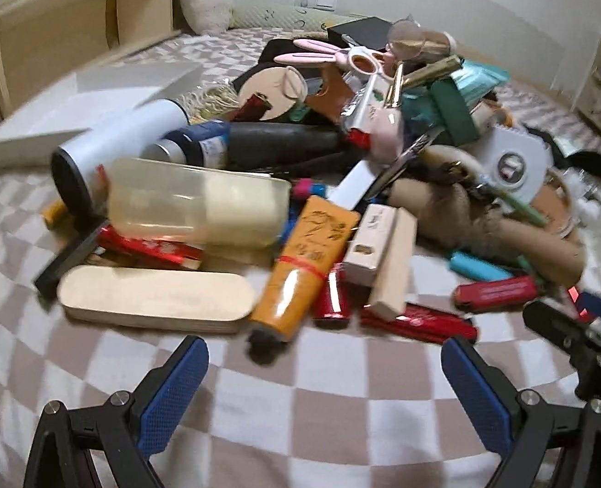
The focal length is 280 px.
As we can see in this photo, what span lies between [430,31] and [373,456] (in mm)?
372

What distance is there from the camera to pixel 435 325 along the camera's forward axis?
151 millimetres

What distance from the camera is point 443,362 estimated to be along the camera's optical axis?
0.316 feet

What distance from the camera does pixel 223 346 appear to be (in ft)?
0.466

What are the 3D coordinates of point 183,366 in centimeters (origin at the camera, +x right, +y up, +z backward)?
(-4.2, -4.2, -8.6)

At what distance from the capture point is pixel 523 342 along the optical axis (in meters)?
0.146

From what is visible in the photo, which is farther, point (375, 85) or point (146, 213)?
point (375, 85)

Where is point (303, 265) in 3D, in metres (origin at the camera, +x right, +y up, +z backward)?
(0.002, -0.012, -0.158)

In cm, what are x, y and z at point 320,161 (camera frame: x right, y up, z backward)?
(1.6, 6.8, -22.6)

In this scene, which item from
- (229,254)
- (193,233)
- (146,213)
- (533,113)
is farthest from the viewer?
(533,113)

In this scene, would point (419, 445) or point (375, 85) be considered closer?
point (419, 445)

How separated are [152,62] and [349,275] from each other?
0.683 meters

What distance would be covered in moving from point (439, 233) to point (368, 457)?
16.8 cm

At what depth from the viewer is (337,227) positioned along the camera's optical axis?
17.8 cm

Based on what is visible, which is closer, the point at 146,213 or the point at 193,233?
the point at 146,213

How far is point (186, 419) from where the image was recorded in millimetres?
112

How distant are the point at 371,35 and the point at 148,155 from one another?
31.8cm

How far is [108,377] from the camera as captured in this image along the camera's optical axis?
0.379 ft

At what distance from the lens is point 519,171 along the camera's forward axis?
0.191 metres

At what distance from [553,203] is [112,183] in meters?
0.372

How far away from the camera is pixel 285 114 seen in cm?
23.7

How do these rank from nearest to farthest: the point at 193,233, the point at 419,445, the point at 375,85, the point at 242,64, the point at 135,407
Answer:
the point at 135,407
the point at 419,445
the point at 193,233
the point at 375,85
the point at 242,64
